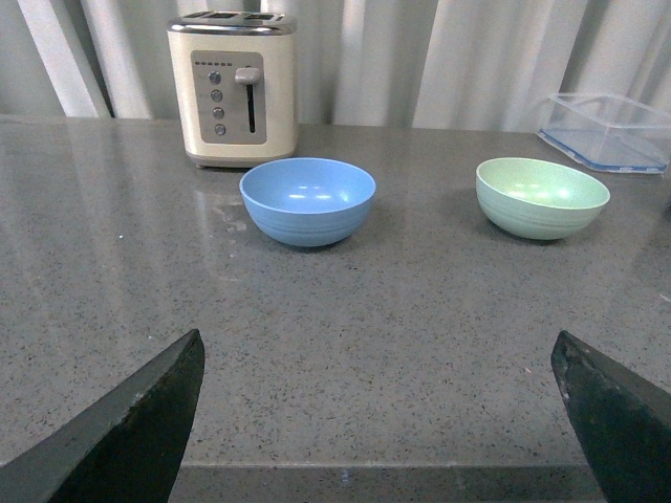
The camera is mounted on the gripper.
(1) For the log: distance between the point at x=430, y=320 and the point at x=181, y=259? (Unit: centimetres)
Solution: Roughly 23.4 centimetres.
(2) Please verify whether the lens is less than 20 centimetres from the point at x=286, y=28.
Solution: No.
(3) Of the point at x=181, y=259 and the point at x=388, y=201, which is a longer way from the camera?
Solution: The point at x=388, y=201.
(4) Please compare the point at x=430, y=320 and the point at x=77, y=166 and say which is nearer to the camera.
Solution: The point at x=430, y=320.
